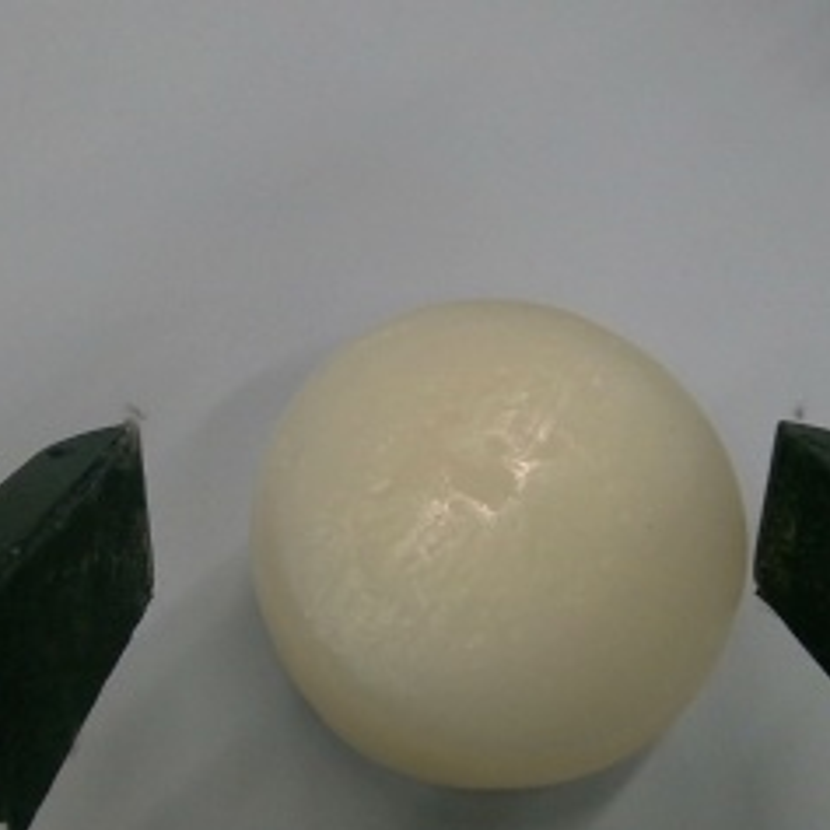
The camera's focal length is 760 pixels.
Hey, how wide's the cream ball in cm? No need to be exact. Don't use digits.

six centimetres

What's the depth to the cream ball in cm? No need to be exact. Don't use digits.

nine centimetres

